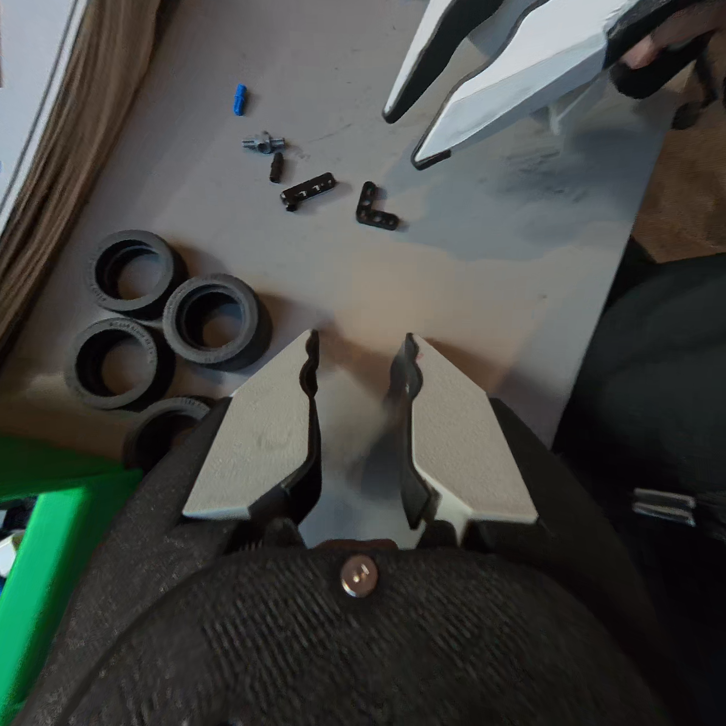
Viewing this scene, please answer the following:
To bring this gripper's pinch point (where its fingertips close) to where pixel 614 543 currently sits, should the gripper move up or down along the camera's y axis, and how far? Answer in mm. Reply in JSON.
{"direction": "down", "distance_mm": 49}

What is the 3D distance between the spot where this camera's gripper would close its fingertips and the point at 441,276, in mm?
54

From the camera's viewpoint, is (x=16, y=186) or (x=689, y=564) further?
(x=16, y=186)

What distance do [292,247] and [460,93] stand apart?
97 millimetres

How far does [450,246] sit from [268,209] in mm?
101

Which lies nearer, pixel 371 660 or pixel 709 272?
pixel 371 660

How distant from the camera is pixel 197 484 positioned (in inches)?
2.68

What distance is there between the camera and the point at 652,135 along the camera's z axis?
0.180 m

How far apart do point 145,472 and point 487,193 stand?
0.216 metres

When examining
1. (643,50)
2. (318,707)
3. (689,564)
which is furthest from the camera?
(643,50)

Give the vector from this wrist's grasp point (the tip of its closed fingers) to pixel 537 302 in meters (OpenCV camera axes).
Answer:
(0.093, -0.017, 0.010)

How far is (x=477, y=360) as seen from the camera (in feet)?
0.513

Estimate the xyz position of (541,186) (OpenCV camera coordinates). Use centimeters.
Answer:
(10.2, -10.0, 17.3)

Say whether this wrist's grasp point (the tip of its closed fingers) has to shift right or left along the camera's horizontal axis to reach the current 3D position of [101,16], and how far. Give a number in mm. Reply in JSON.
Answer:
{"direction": "left", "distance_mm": 126}

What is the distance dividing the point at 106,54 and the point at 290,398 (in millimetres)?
206

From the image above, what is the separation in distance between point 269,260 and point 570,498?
0.520 feet

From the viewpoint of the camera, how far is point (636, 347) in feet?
0.473

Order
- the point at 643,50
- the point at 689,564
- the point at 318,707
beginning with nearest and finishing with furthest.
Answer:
the point at 318,707 → the point at 689,564 → the point at 643,50

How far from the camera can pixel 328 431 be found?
5.86 inches

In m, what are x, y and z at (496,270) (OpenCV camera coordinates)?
(0.072, -0.050, 0.165)

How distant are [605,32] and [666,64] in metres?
0.103

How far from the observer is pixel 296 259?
162 millimetres

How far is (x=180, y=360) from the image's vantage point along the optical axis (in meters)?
0.151

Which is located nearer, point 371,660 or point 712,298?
point 371,660

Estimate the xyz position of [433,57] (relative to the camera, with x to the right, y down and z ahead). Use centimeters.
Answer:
(2.8, -12.0, 12.0)

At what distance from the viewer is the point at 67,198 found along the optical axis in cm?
15.4

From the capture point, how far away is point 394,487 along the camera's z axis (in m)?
0.145
